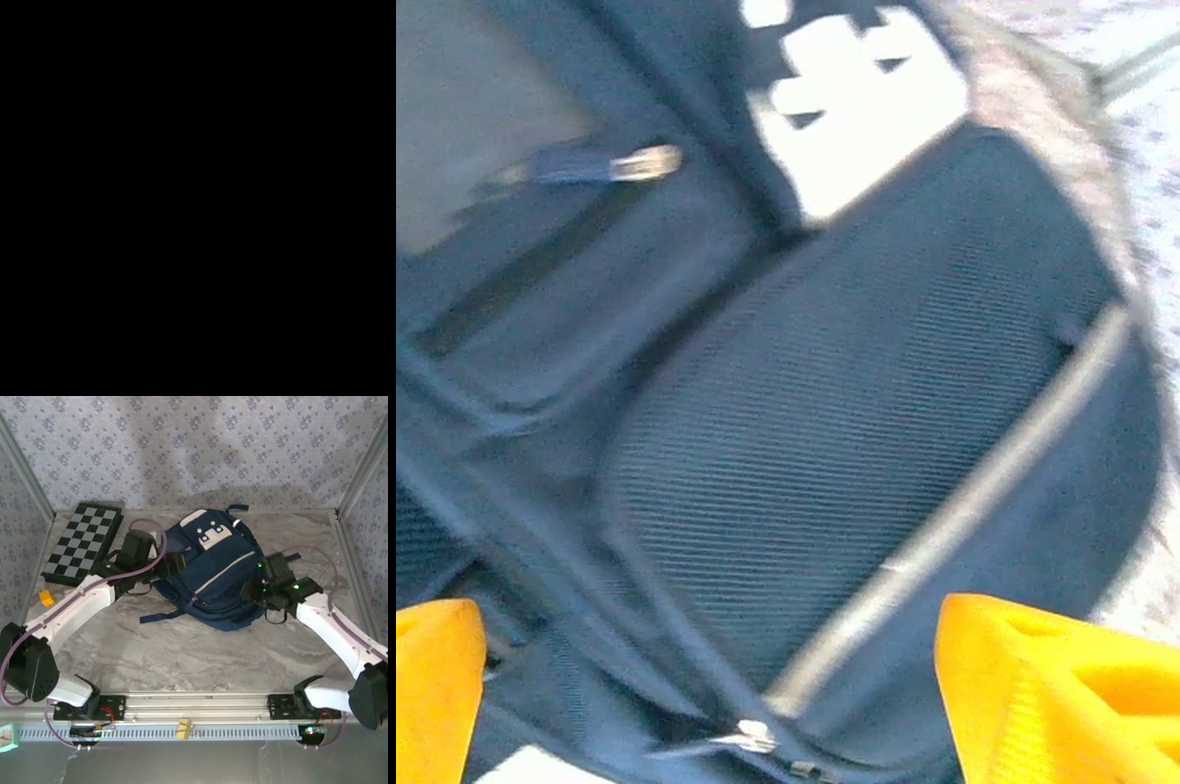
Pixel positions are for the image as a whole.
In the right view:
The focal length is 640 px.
Measured along the approach axis, the fingertips are short of the bag at (870, 394) by 13 centimeters.
Relative to my fingers, the bag at (870, 394) is on my right.
